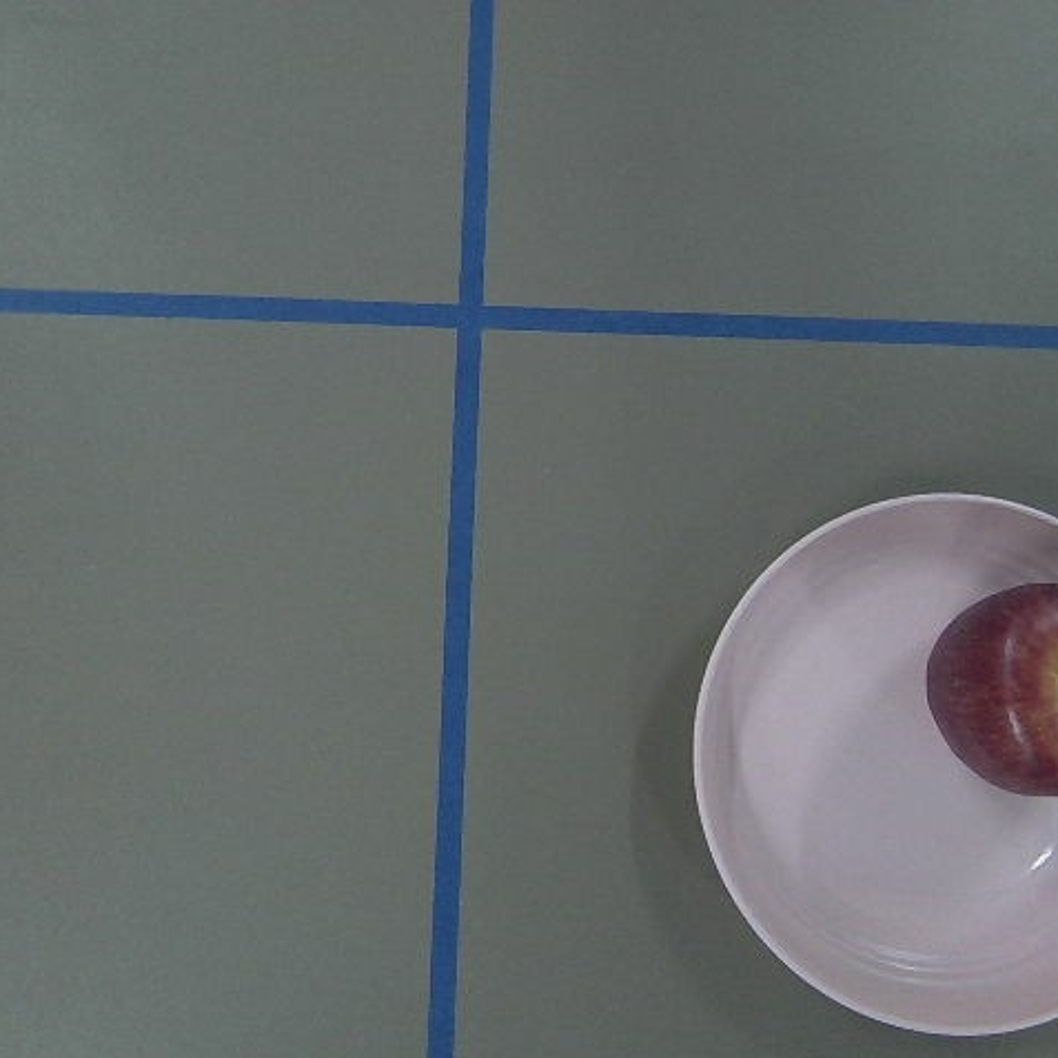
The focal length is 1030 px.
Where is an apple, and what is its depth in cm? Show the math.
Pixel: (1050, 693)
Endpoints: (1050, 584), (1050, 795)
Apparent size = 795 - 584 = 211 px
Real size: about 7.2 cm
Distance = focal length * real size / apparent size = 1030 * 7.2 / 211 = 35.1 cm
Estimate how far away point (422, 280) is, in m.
0.432
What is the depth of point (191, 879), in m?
0.401
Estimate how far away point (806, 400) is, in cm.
43.1
